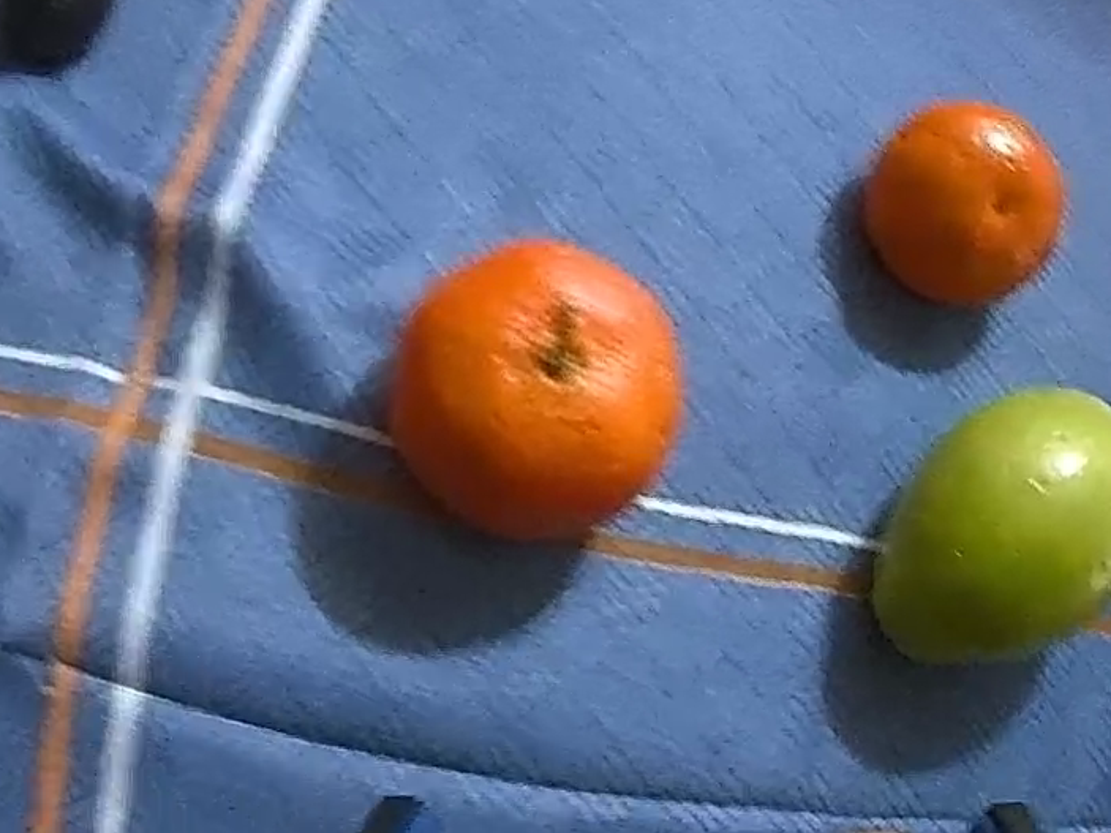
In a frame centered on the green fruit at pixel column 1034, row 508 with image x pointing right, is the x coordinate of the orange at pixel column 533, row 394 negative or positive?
Negative
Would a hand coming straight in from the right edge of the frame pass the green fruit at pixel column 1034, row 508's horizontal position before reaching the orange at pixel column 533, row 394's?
Yes
